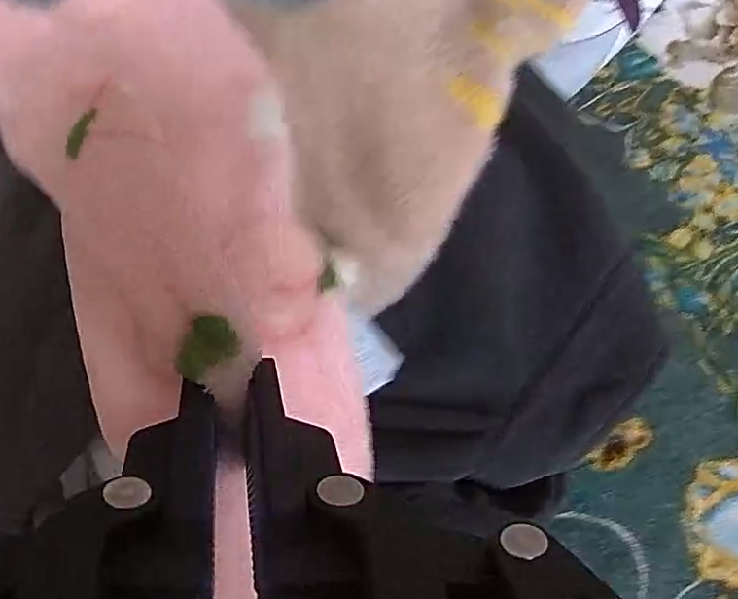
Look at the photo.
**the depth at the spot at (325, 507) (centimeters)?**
Somewhere near 8.3 centimeters.

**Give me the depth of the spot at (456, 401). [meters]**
0.297 meters or so.

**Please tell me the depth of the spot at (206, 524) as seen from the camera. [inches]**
Looks like 3.2 inches.

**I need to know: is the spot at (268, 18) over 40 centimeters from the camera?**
no

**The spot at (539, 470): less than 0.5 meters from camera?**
yes

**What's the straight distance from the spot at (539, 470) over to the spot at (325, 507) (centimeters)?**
Just about 24.0 centimeters.

